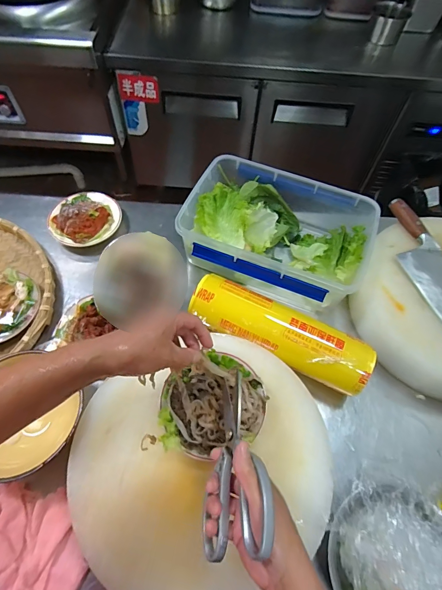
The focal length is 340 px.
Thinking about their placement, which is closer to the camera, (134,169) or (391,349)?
(391,349)

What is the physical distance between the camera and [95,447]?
0.470m

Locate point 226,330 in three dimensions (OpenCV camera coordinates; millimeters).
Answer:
(9, 60, 571)

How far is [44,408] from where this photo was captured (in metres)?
0.306

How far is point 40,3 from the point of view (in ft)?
3.537

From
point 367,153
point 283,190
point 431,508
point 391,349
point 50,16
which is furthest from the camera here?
point 367,153

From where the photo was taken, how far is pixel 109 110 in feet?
3.939

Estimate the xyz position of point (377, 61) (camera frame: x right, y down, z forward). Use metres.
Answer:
(0.535, -0.799, 1.169)

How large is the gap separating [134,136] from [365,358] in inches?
48.34

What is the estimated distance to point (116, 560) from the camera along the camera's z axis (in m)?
0.412

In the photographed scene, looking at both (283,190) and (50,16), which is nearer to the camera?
(283,190)

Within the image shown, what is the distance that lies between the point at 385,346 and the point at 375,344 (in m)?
0.019

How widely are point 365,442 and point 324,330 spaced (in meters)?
0.191

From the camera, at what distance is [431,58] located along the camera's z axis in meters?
1.143

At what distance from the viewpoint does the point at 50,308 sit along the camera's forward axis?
0.608m

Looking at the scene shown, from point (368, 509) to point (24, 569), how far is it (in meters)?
0.452

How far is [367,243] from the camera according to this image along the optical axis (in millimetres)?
623

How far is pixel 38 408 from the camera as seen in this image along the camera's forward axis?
301mm

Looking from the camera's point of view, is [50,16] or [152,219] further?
[50,16]

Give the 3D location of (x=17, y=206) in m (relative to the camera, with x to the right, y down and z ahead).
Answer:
(-0.440, -0.191, 0.736)

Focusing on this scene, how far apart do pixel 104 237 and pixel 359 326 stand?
52.9 centimetres

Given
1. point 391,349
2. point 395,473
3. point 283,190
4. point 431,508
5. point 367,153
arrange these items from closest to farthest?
point 431,508 < point 395,473 < point 391,349 < point 283,190 < point 367,153

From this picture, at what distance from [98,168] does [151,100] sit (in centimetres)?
56.2
